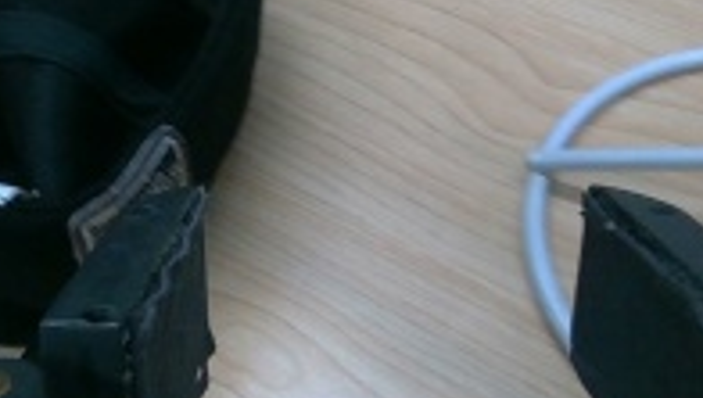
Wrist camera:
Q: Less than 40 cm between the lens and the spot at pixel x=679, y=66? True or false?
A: true
